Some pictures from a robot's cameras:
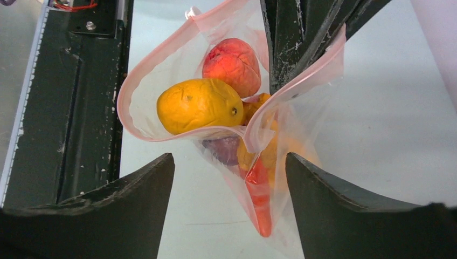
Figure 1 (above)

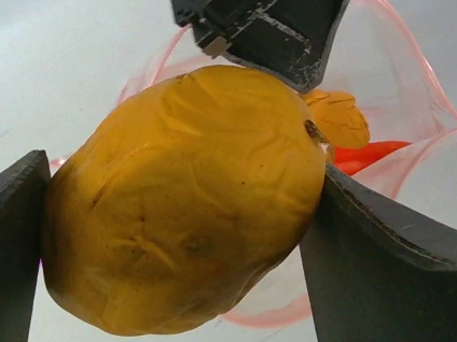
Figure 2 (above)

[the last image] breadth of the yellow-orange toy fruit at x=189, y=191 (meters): 0.055
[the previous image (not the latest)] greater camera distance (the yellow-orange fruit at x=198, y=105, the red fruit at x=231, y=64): red fruit
